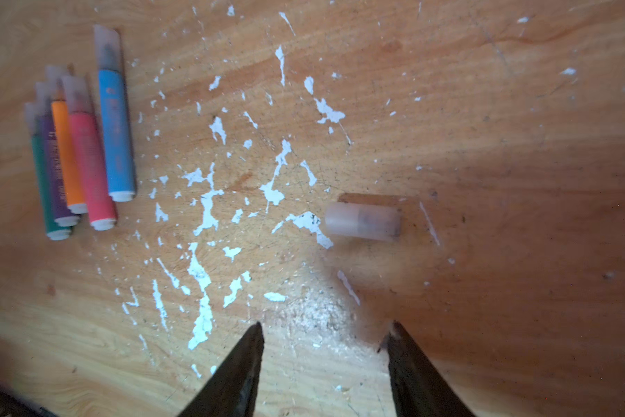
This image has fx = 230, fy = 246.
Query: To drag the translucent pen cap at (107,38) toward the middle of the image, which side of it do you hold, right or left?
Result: right
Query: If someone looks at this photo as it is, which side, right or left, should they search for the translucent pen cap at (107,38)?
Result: left
